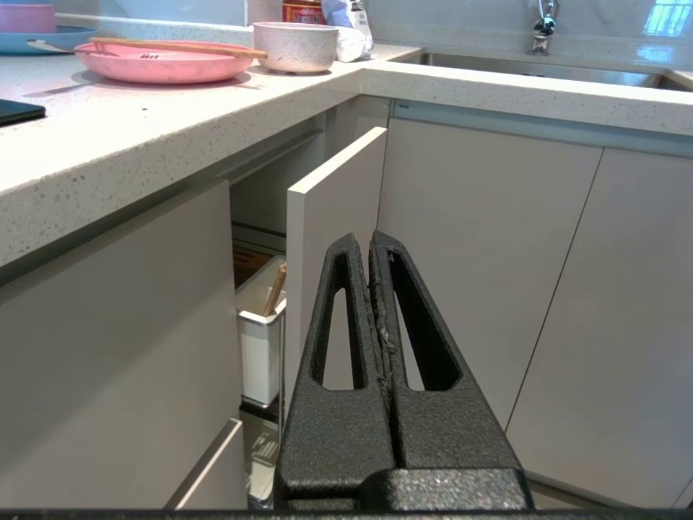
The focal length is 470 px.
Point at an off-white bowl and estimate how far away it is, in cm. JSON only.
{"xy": [298, 44], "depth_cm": 59.0}
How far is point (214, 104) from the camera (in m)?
0.440
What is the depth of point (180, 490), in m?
0.543
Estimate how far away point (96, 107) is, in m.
0.400
